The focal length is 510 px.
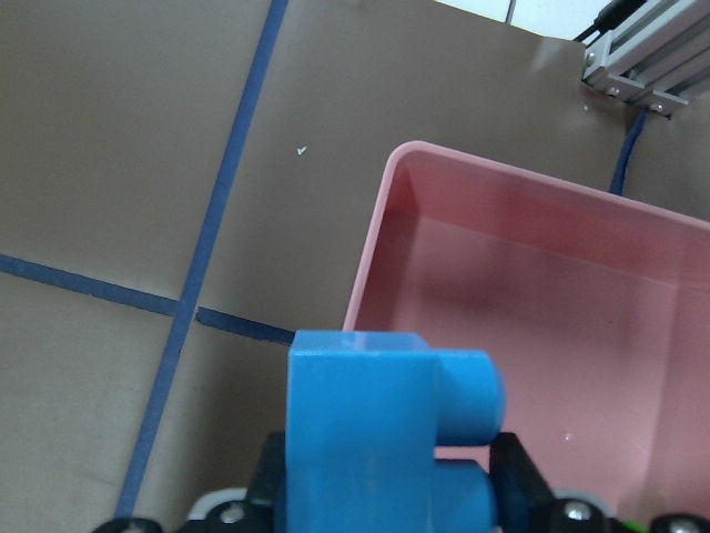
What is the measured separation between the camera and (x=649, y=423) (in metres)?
0.334

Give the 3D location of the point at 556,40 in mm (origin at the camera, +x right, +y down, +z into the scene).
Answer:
(134, -154, 347)

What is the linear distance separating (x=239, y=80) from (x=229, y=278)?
0.125 meters

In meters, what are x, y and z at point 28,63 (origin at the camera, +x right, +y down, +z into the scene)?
(-0.201, -0.125, 0.313)

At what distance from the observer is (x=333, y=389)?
0.127m

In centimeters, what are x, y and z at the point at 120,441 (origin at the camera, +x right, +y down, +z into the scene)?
(-14.0, 10.2, 30.4)

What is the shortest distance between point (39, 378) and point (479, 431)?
27.5 centimetres

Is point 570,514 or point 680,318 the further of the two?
point 680,318

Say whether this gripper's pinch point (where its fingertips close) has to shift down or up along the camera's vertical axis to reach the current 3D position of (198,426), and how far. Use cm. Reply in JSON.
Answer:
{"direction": "down", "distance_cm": 3.8}

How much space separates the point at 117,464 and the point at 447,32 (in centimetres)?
34.1

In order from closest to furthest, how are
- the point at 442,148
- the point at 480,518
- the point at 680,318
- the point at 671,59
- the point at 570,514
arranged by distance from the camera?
the point at 570,514, the point at 480,518, the point at 442,148, the point at 671,59, the point at 680,318

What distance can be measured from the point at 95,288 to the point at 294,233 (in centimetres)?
12.3

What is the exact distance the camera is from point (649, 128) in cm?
34.9

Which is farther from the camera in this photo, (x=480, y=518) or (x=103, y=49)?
(x=103, y=49)

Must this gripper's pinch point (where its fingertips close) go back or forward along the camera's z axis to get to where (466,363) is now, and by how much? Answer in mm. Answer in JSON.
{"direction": "back", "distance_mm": 18}

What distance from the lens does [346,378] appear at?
0.417ft

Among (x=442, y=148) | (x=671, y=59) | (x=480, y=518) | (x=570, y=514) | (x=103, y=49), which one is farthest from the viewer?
(x=103, y=49)

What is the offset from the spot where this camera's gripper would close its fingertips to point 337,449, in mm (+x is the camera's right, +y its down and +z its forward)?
(-17, -13, -32)

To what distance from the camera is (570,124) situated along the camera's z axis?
0.345m

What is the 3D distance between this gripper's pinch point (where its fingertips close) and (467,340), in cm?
17.5

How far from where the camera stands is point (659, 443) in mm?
334

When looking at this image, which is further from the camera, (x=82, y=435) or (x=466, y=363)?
(x=82, y=435)

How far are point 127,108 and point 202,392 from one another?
18.0 cm

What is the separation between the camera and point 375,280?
321 mm

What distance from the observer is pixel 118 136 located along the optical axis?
1.035 feet

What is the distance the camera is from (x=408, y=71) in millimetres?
337

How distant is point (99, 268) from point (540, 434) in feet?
0.956
